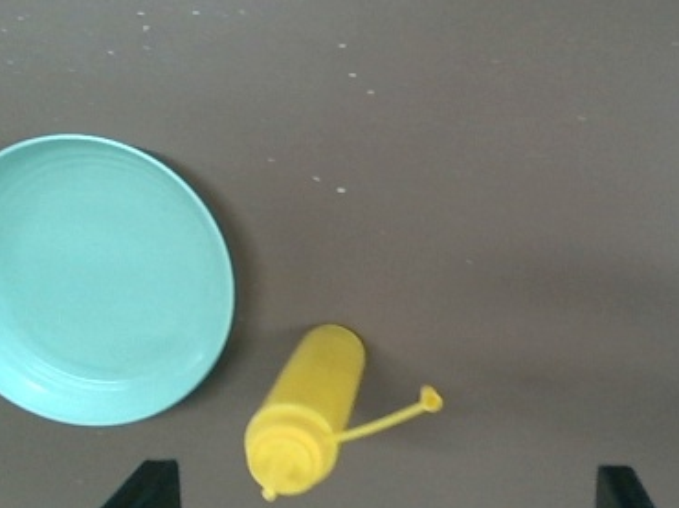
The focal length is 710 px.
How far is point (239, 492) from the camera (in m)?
0.517
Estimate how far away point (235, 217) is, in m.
0.480
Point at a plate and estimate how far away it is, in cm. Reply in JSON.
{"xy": [83, 270], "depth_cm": 48.4}
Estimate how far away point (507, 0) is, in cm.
45.1
